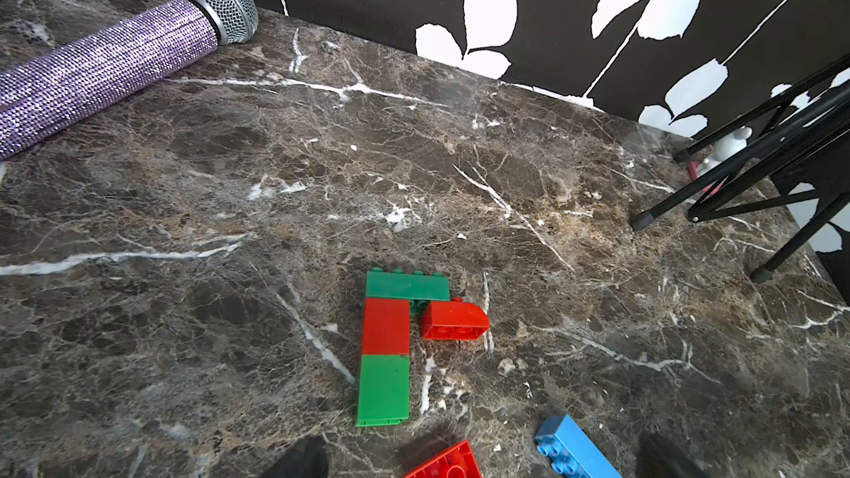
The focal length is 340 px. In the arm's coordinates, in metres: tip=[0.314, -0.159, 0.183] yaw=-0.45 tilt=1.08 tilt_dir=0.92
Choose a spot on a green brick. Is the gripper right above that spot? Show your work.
Green brick: at (384, 377)
Spot straight below the gripper: (384, 475)
Error right in the image ≈ -0.013 m
Error up in the image ≈ 0.049 m
Image right, in the arm's axes = (cos(yaw), sin(yaw)) = (cos(-0.45), sin(-0.45)) = (0.900, -0.435)
Image up, in the arm's axes = (-sin(yaw), cos(yaw)) = (0.435, 0.900)
Move = error right * image right + error up * image up = -0.013 * (0.900, -0.435) + 0.049 * (0.435, 0.900) = (0.010, 0.050) m
New position = tip + move = (0.314, -0.159) + (0.010, 0.050) = (0.324, -0.109) m
Distance to move = sqrt(0.010^2 + 0.050^2) = 0.051 m
Lined up (within 0.02 m)? 0.051 >= 0.02, so no
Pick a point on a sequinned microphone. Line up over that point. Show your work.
Sequinned microphone: at (186, 24)
Spot straight below the gripper: (384, 475)
Error right in the image ≈ -0.216 m
Error up in the image ≈ 0.303 m
Image right, in the arm's axes = (cos(yaw), sin(yaw)) = (cos(-0.45), sin(-0.45)) = (0.900, -0.435)
Image up, in the arm's axes = (-sin(yaw), cos(yaw)) = (0.435, 0.900)
Move = error right * image right + error up * image up = -0.216 * (0.900, -0.435) + 0.303 * (0.435, 0.900) = (-0.063, 0.367) m
New position = tip + move = (0.314, -0.159) + (-0.063, 0.367) = (0.251, 0.208) m
Distance to move = sqrt((-0.063)^2 + 0.367^2) = 0.372 m
Lined up already (within 0.02 m)? 0.372 >= 0.02, so no
